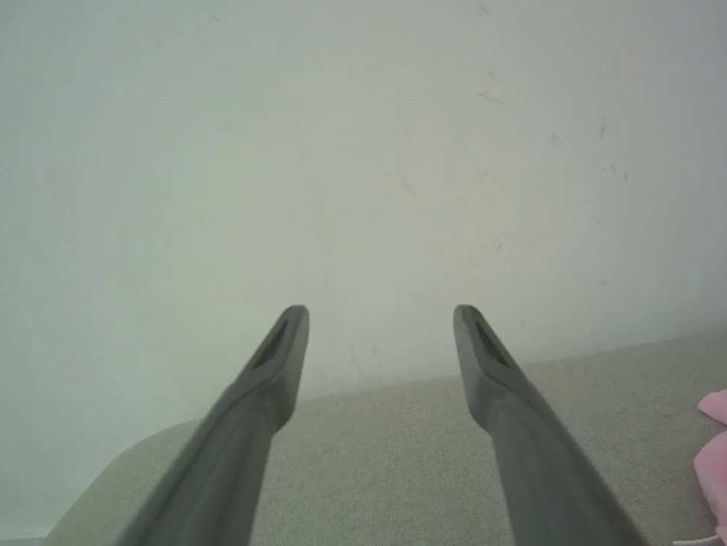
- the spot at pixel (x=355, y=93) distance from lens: 45.5 centimetres
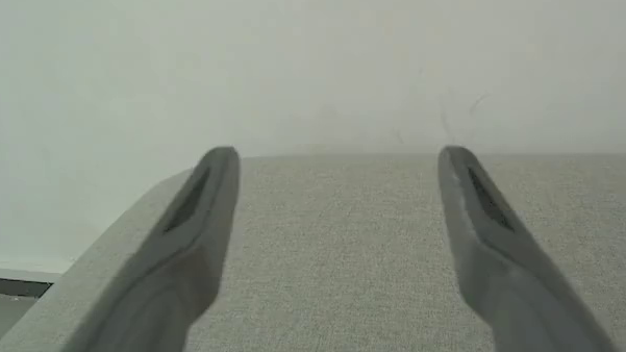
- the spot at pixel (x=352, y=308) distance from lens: 30.9 centimetres
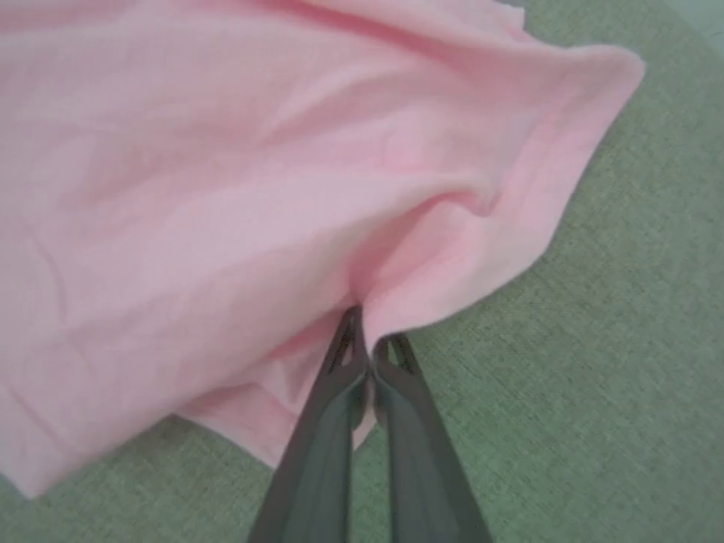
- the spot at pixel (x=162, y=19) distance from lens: 11.6 centimetres
